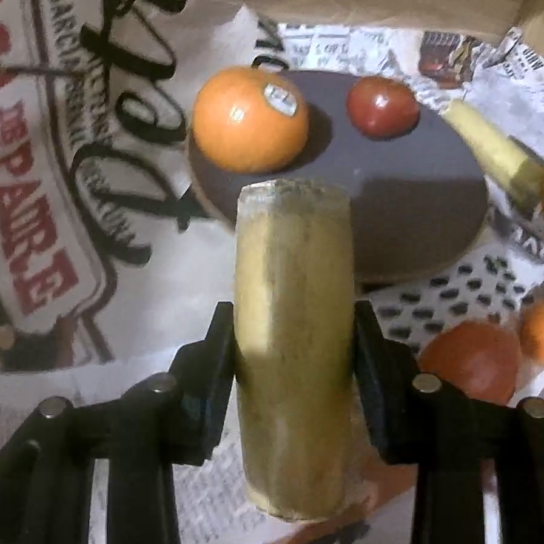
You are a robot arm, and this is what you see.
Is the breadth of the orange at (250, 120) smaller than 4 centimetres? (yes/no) no
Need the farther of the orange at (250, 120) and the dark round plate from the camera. the dark round plate
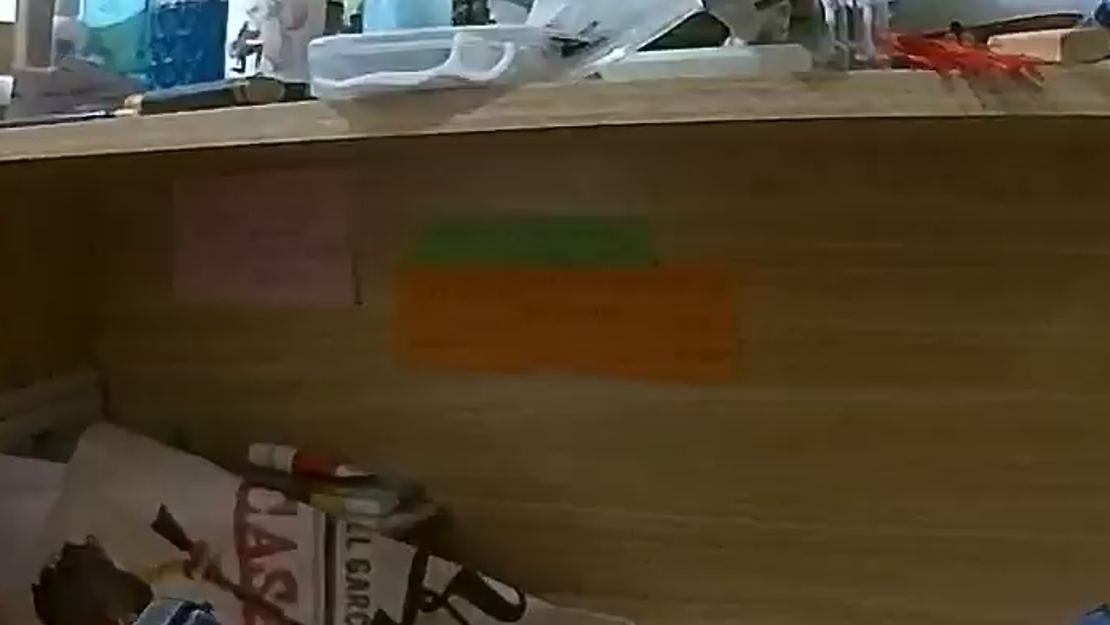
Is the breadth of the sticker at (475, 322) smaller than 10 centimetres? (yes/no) yes
